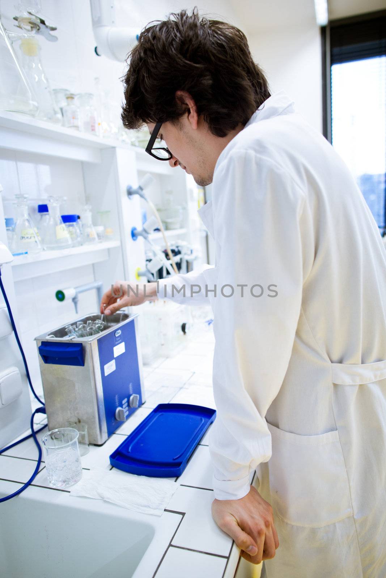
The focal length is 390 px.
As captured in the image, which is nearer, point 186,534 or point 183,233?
point 186,534

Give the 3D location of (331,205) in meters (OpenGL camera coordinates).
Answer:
(0.24, 0.15, -0.68)

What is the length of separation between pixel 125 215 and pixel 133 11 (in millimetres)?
1111

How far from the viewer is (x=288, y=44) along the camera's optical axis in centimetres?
331

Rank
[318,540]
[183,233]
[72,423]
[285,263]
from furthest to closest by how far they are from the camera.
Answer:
1. [183,233]
2. [72,423]
3. [318,540]
4. [285,263]

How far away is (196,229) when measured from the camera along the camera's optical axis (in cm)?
258

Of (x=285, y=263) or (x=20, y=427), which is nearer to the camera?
(x=285, y=263)

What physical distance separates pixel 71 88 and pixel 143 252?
0.74 meters

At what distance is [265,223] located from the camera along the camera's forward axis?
62 cm

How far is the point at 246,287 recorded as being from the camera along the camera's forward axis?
649 millimetres

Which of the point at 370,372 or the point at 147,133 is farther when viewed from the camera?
the point at 147,133

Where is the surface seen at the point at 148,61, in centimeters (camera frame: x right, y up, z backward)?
(-9, 47, -80)

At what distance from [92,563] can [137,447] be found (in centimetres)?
26

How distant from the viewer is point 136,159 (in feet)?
6.49

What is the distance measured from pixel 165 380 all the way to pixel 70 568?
68 cm

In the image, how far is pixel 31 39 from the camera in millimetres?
1195

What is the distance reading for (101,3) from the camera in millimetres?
1443

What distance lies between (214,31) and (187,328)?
51.3 inches

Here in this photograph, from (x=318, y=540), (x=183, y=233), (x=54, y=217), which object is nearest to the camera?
(x=318, y=540)

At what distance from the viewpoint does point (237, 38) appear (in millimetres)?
823

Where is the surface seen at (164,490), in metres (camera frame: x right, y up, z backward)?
(-0.06, -0.45, -0.87)

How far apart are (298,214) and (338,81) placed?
338cm

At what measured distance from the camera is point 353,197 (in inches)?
28.1
